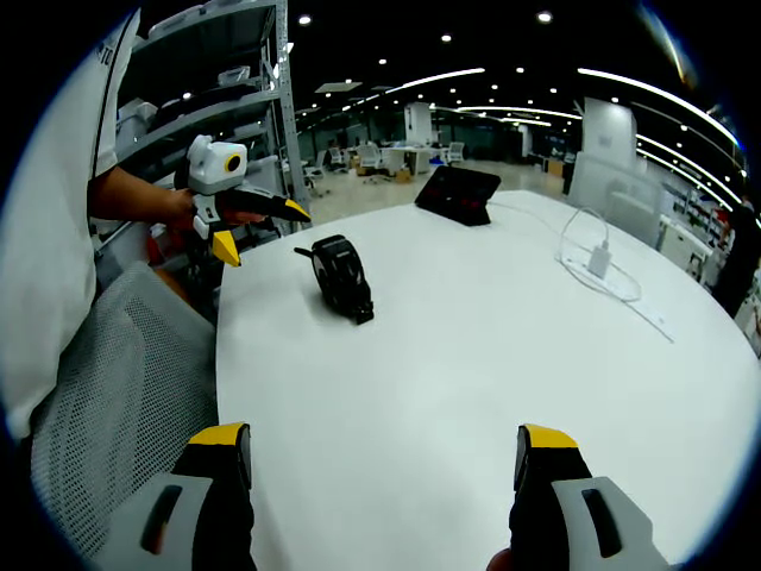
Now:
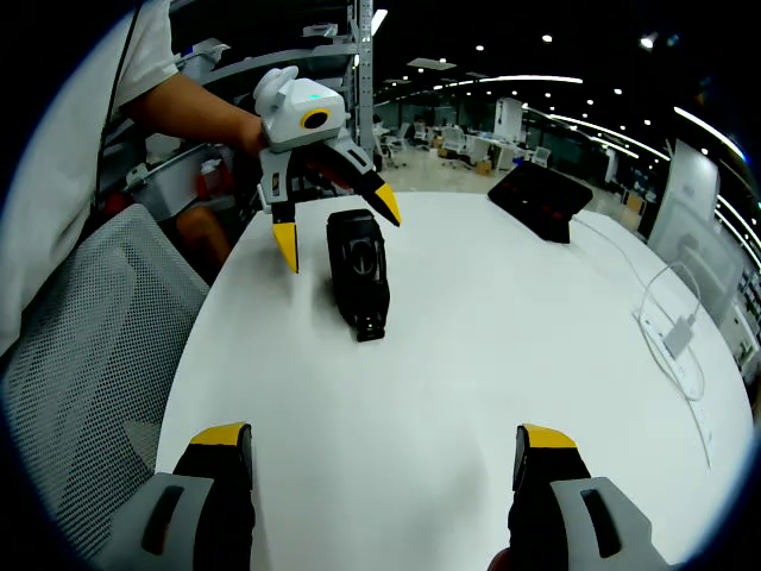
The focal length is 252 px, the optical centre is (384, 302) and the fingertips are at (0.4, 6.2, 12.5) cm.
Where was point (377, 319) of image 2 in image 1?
[366, 306]
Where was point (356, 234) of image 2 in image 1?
[338, 251]
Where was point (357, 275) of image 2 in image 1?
[347, 277]
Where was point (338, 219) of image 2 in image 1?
[321, 245]
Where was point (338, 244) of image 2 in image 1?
[327, 260]
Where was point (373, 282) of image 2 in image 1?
[356, 282]
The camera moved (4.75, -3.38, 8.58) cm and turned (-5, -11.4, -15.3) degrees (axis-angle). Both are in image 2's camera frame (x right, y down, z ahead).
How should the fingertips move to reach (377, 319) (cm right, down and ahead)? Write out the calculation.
Match in image 1: (366, 306)
Lens distortion: small
Corrected for the turn = (366, 306) rotated by (5, 11.4, 15.3) degrees = (418, 286)
Shift in x = 418 - 377 = 41 px
Pixels from centre = 418 - 384 = 34 px
Depth = (focal length * move right - pixels from centre * move ahead) / shift = (252 * 4.75 - 34 * 8.58) / 41 = (1197 - 291.72) / 41 = 905.28 / 41 = 22.1 cm
Right of the camera = (x - centre x) * depth / focal length = (377 - 384) * 22.1 / 252 = -0.6 cm
Down from the camera = (y - centre y) * depth / focal length = (319 - 302) * 22.1 / 252 = 1.5 cm
Offset = (right, down, depth) - fingertips = (-0.6, 1.5, 22.1) - (0.4, 6.2, 12.5) = (-1.0, -4.7, 9.6) cm
Would the fingertips close on that exact spot? no
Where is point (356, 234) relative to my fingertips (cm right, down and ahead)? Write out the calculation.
Match in image 1: (338, 251)
Lens distortion: small
Corrected for the turn = (338, 251) rotated by (5, 11.4, 15.3) degrees = (406, 225)
Shift in x = 406 - 356 = 50 px
Pixels from centre = 406 - 384 = 22 px
Depth = (focal length * move right - pixels from centre * move ahead) / shift = (252 * 4.75 - 22 * 8.58) / 50 = (1197 - 188.76) / 50 = 1008.24 / 50 = 20.2 cm
Right of the camera ≈ -2.3 cm
Down from the camera ≈ -5.6 cm
Offset = (right, down, depth) - fingertips = (-2.3, -5.6, 20.2) - (0.4, 6.2, 12.5) = (-2.7, -11.8, 7.7) cm
Would the fingertips close on that exact spot? no
